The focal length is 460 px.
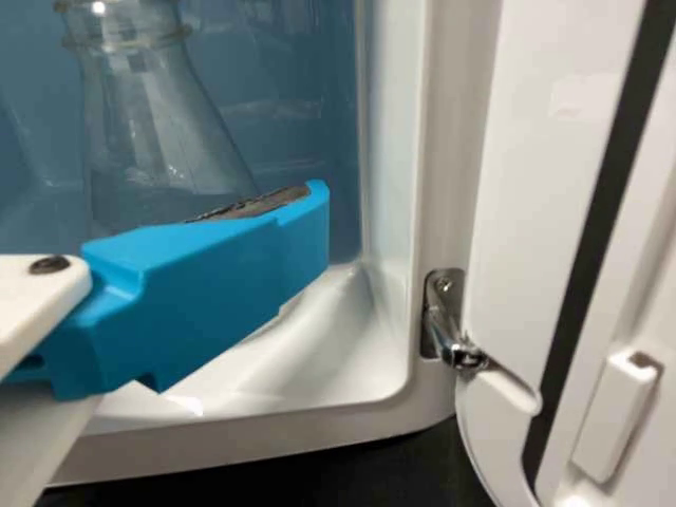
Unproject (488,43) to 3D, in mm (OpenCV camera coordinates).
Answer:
(32, -44, 97)

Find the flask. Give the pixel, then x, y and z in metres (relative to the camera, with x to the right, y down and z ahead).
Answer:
[158, 127], at (-0.058, -0.042, 0.154)

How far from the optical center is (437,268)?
131 mm

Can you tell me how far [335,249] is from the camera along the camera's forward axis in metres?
0.226

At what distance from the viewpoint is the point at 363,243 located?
20.9 centimetres

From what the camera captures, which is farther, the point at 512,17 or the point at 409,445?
the point at 409,445

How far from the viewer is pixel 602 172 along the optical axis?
8.2 cm

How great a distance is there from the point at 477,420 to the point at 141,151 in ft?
0.451

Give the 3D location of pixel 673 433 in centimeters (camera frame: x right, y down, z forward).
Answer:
(6.7, 3.5, 9.1)

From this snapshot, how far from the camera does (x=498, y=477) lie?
137 mm

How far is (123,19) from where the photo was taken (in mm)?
135

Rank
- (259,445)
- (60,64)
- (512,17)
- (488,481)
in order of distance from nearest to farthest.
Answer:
(512,17)
(488,481)
(259,445)
(60,64)

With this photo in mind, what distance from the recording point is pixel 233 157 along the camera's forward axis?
0.575ft

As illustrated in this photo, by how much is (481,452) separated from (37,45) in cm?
30.4

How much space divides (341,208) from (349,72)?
0.209 feet

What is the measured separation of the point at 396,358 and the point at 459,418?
0.028 m

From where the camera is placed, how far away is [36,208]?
0.991 ft

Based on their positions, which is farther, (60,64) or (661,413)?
(60,64)
